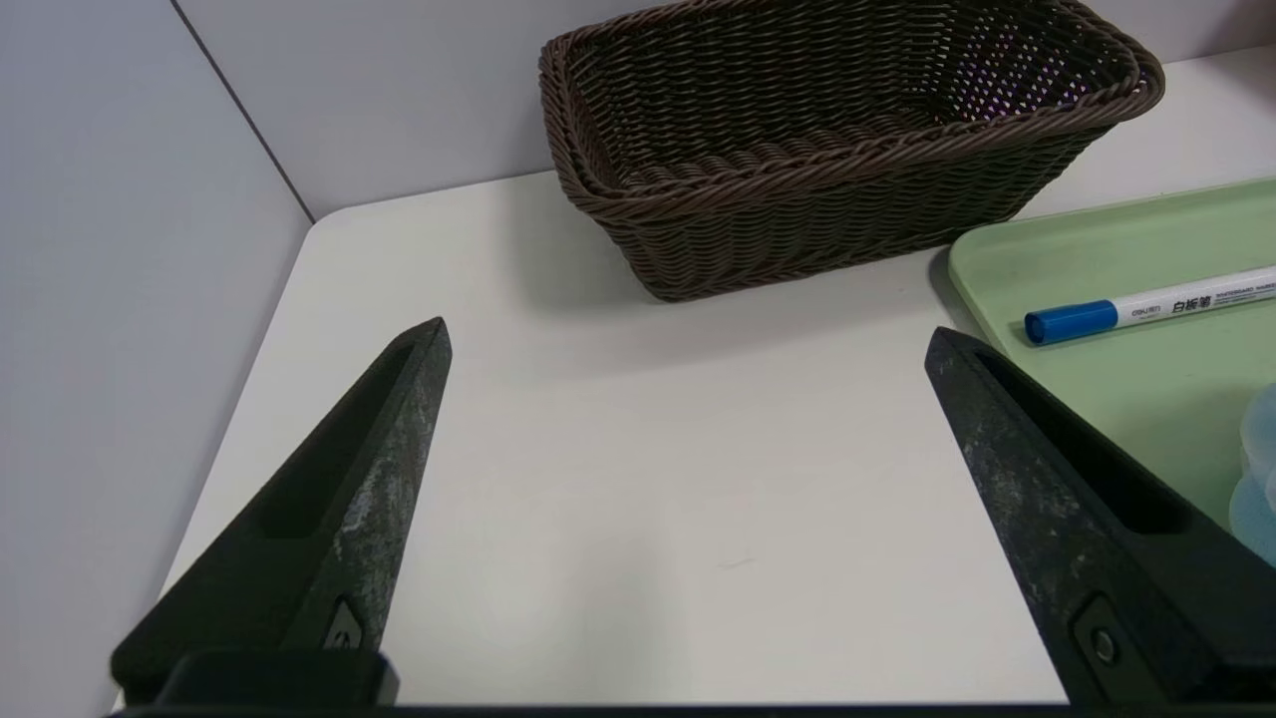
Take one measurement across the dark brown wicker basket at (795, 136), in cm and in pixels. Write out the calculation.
Actual size ≈ 29.2 cm
Edge pixels: (560, 175), (1153, 57)
Size in the image = √((1153 - 560)² + (175 - 57)²) = 605 px
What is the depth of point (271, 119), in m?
0.453
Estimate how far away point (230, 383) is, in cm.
39.4
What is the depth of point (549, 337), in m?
0.384
